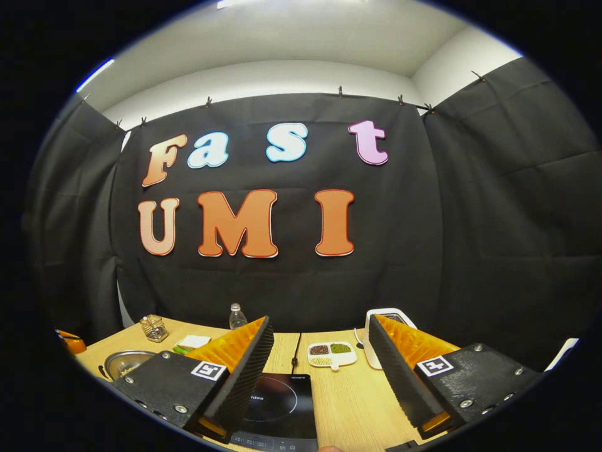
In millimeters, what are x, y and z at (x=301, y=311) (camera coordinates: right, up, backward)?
(-4, -410, -786)

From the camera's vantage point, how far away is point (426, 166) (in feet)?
2.748

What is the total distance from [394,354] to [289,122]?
1017 mm

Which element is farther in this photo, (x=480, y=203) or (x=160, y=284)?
(x=160, y=284)

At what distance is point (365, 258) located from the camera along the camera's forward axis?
80.1 cm

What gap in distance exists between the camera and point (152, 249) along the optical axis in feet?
2.596

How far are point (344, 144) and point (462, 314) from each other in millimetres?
1088

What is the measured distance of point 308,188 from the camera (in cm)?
82.2

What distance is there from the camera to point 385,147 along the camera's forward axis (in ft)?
2.804

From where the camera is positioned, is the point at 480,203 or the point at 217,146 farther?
the point at 217,146

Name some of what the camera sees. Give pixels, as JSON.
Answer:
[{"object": "pot", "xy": [124, 363]}, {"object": "cooktop", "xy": [281, 402]}]

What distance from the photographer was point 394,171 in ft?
2.746

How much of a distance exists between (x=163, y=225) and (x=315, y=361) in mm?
905

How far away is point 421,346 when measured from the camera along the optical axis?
0.078 m

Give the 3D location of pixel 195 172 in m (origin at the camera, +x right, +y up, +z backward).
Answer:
(-0.503, 0.284, -0.823)

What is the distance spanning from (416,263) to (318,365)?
2.124 ft

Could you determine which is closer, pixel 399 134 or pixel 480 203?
pixel 480 203

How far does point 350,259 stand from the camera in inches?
31.58
